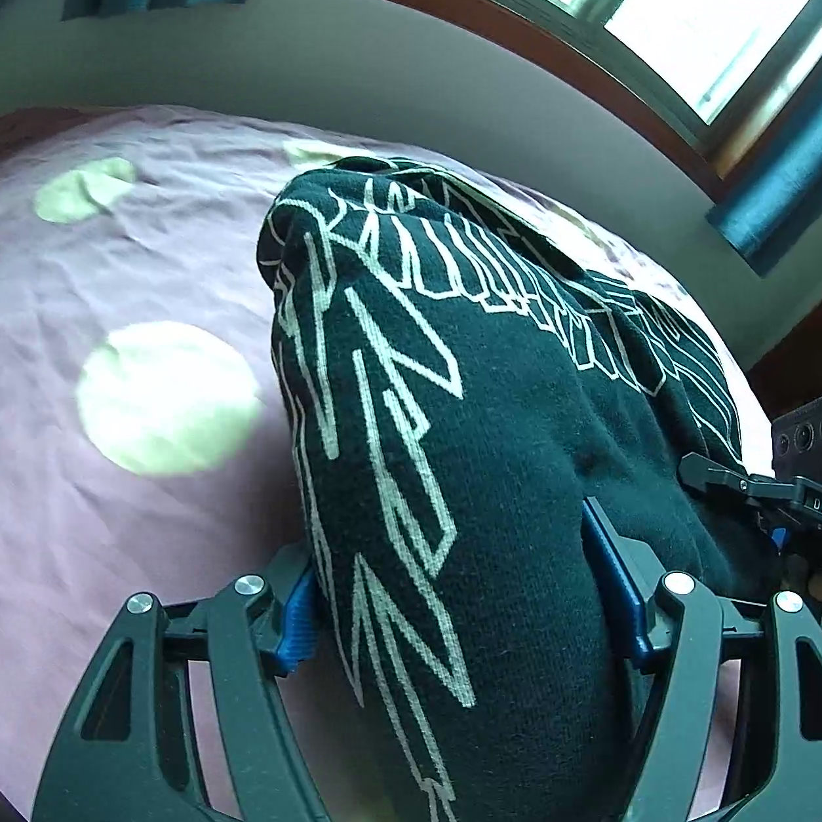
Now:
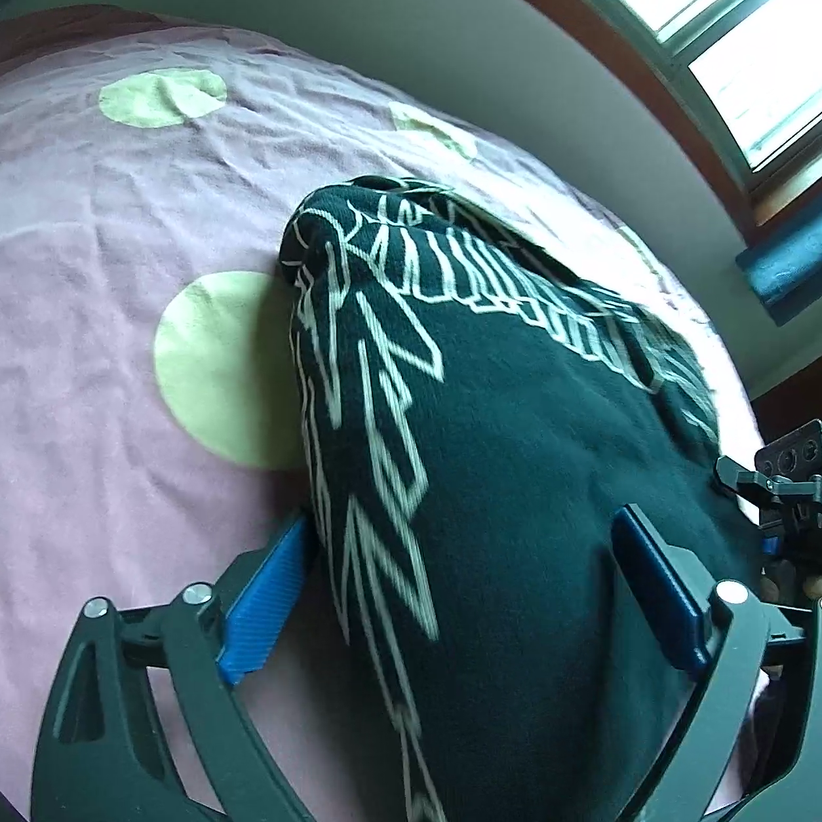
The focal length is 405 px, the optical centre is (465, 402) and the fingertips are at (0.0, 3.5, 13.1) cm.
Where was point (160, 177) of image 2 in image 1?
[82, 260]
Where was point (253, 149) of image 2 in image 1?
[153, 219]
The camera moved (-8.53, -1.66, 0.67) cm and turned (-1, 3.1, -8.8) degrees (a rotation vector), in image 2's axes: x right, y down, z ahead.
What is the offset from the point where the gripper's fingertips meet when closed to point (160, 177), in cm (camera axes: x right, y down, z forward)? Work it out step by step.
In image 1: (82, 260)
Lens distortion: too large to triangulate
Depth by eye ~ 14.1 cm
Right of the camera ~ -15.9 cm
Down from the camera ~ -11.7 cm
Offset = (right, down, depth) - fingertips = (-15.9, -11.7, 14.1) - (0.0, 3.5, 13.1) = (-15.9, -15.2, 1.0) cm
Between the fingers? no
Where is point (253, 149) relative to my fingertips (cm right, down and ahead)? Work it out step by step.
In image 1: (153, 219)
Lens distortion: too large to triangulate
Depth by eye ~ 18.9 cm
Right of the camera ~ -13.1 cm
Down from the camera ~ -15.7 cm
Offset = (right, down, depth) - fingertips = (-13.1, -15.7, 18.9) - (0.0, 3.5, 13.1) = (-13.1, -19.2, 5.8) cm
Between the fingers? no
